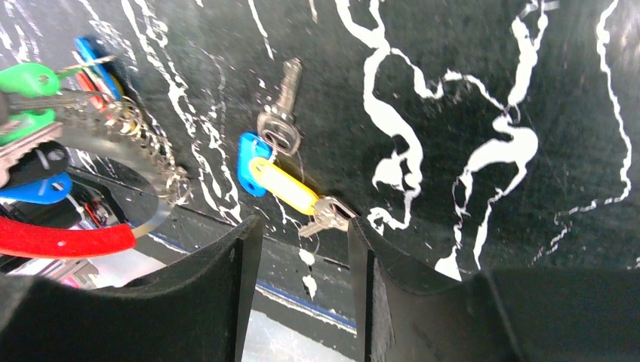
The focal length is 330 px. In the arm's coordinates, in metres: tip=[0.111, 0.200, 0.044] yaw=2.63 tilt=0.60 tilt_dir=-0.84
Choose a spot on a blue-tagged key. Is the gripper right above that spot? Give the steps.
Blue-tagged key: at (45, 191)
Where the gripper would land: (339, 183)
Error right in the picture ~ -0.140 m
Error up in the picture ~ -0.008 m
Picture right, in the arm's axes = (cos(yaw), sin(yaw)) = (cos(2.63), sin(2.63)) = (-0.872, 0.490)
Picture up, in the arm's axes = (-sin(yaw), cos(yaw)) = (-0.490, -0.872)
Move = error right * picture right + error up * picture up = -0.140 * (-0.872, 0.490) + (-0.008) * (-0.490, -0.872) = (0.126, -0.062) m
Goal = tip + move = (0.111, 0.200) + (0.126, -0.062) = (0.237, 0.138) m
Length of the move = sqrt(0.126**2 + (-0.062)**2) = 0.140 m
Lined up (within 0.02 m)? 0.140 >= 0.02, so no
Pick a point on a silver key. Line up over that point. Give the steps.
Silver key: at (332, 215)
Where the gripper would land: (339, 183)
Error right in the picture ~ -0.002 m
Error up in the picture ~ -0.021 m
Picture right, in the arm's axes = (cos(yaw), sin(yaw)) = (cos(2.63), sin(2.63)) = (-0.872, 0.490)
Picture up, in the arm's axes = (-sin(yaw), cos(yaw)) = (-0.490, -0.872)
Move = error right * picture right + error up * picture up = -0.002 * (-0.872, 0.490) + (-0.021) * (-0.490, -0.872) = (0.012, 0.017) m
Goal = tip + move = (0.111, 0.200) + (0.012, 0.017) = (0.123, 0.217) m
Length of the move = sqrt(0.012**2 + 0.017**2) = 0.021 m
Already lined up (within 0.02 m)? 0.021 >= 0.02, so no
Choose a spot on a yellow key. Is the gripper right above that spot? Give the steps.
Yellow key: at (287, 188)
Where the gripper would land: (339, 183)
Error right in the picture ~ -0.030 m
Error up in the picture ~ -0.012 m
Picture right, in the arm's axes = (cos(yaw), sin(yaw)) = (cos(2.63), sin(2.63)) = (-0.872, 0.490)
Picture up, in the arm's axes = (-sin(yaw), cos(yaw)) = (-0.490, -0.872)
Move = error right * picture right + error up * picture up = -0.030 * (-0.872, 0.490) + (-0.012) * (-0.490, -0.872) = (0.032, -0.004) m
Goal = tip + move = (0.111, 0.200) + (0.032, -0.004) = (0.143, 0.196) m
Length of the move = sqrt(0.032**2 + (-0.004)**2) = 0.032 m
Lined up (within 0.02 m)? 0.032 >= 0.02, so no
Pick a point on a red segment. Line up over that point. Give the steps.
Red segment: at (27, 240)
Where the gripper would land: (339, 183)
Error right in the picture ~ -0.137 m
Error up in the picture ~ -0.028 m
Picture right, in the arm's axes = (cos(yaw), sin(yaw)) = (cos(2.63), sin(2.63)) = (-0.872, 0.490)
Picture up, in the arm's axes = (-sin(yaw), cos(yaw)) = (-0.490, -0.872)
Move = error right * picture right + error up * picture up = -0.137 * (-0.872, 0.490) + (-0.028) * (-0.490, -0.872) = (0.133, -0.043) m
Goal = tip + move = (0.111, 0.200) + (0.133, -0.043) = (0.244, 0.157) m
Length of the move = sqrt(0.133**2 + (-0.043)**2) = 0.140 m
Already lined up (within 0.02 m)? 0.140 >= 0.02, so no
